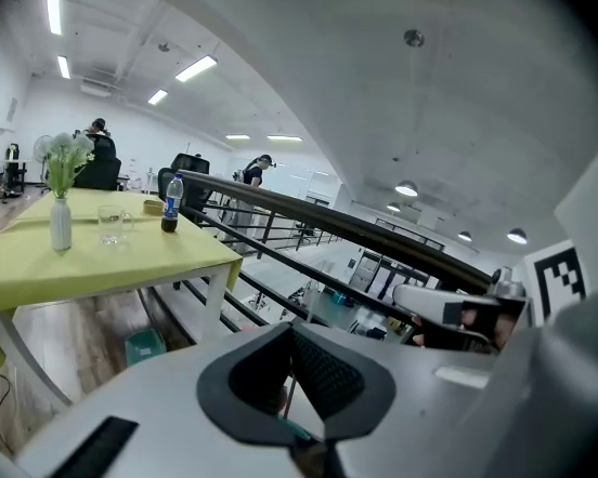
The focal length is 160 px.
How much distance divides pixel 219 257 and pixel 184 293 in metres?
0.913

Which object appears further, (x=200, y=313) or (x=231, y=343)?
(x=200, y=313)

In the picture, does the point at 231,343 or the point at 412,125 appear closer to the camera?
the point at 231,343

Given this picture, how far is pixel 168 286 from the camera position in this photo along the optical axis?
3.522 feet

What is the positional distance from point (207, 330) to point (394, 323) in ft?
24.557

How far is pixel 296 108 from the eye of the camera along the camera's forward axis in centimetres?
176.7

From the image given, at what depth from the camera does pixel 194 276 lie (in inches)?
18.23

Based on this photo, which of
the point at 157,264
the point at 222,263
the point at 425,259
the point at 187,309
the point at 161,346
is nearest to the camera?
the point at 157,264

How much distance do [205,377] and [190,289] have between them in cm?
121.0

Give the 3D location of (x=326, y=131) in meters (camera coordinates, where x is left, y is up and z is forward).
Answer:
(-0.477, 1.774, 2.422)

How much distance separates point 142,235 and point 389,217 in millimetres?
7206

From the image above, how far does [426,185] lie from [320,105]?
4.291 m

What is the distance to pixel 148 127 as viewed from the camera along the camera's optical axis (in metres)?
3.240

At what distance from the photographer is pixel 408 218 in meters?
5.829

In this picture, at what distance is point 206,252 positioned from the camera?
0.508 meters

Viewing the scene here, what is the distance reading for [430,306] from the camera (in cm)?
12.3

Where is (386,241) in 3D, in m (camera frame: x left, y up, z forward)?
(-0.264, -0.007, 0.468)

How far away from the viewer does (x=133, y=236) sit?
0.388 metres

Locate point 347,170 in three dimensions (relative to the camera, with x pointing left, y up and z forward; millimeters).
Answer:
(-1281, 1808, 4084)

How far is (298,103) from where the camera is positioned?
170.1 centimetres

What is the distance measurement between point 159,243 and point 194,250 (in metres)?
0.119

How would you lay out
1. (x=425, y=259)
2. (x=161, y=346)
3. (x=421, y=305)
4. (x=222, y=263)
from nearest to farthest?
(x=421, y=305) → (x=425, y=259) → (x=222, y=263) → (x=161, y=346)

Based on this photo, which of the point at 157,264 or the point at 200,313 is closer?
the point at 157,264
